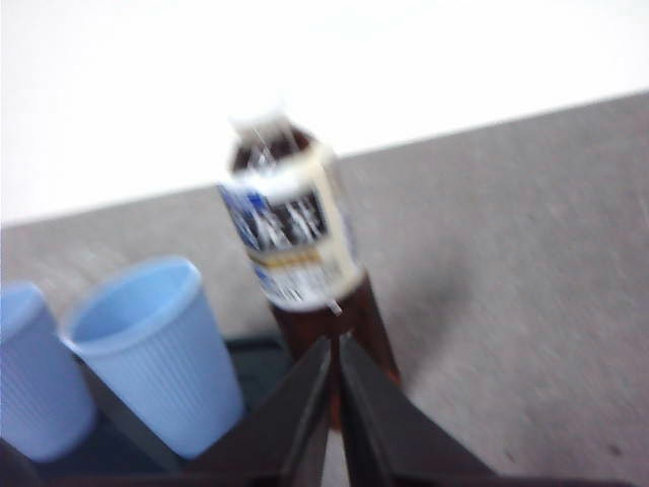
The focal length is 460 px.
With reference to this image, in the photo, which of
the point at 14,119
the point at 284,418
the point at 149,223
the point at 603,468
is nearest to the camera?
the point at 284,418

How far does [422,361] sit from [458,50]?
0.472 metres

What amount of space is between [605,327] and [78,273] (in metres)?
0.599

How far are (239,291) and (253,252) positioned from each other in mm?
252

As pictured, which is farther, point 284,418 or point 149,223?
point 149,223

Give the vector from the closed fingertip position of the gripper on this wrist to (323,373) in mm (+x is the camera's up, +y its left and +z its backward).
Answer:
(1, 3, 23)

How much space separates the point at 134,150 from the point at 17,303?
48.3 cm

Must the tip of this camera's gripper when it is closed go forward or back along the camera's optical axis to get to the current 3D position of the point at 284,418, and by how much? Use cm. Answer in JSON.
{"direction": "back", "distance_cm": 4.3}

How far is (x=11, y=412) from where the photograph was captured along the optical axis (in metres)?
0.305

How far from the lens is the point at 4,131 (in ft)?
2.568

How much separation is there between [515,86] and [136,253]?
0.565 meters

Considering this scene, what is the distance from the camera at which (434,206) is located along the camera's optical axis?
0.504m

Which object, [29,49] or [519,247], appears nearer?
[519,247]

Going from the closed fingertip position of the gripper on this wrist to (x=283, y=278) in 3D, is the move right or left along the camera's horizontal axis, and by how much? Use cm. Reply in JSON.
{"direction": "left", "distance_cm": 2.4}

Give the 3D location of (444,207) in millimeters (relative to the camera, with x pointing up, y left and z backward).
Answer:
(37, -122, -496)

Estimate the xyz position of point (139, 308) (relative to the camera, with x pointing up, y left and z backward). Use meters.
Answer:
(-0.046, 0.133, -0.316)

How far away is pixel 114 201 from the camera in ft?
2.721

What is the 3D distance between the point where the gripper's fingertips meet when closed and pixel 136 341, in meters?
0.162

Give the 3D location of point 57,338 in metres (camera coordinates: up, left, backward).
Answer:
(-0.069, 0.197, -0.329)

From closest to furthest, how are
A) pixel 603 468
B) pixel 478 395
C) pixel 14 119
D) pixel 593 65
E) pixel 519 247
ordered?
pixel 603 468 < pixel 478 395 < pixel 519 247 < pixel 593 65 < pixel 14 119

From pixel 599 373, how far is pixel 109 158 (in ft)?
2.553

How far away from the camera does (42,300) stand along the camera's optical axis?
322mm

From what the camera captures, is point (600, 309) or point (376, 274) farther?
point (376, 274)

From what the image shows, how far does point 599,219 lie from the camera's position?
1.313 feet

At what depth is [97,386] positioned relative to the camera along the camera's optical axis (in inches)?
15.23

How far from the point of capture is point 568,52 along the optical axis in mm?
601

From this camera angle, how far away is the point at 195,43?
2.190 ft
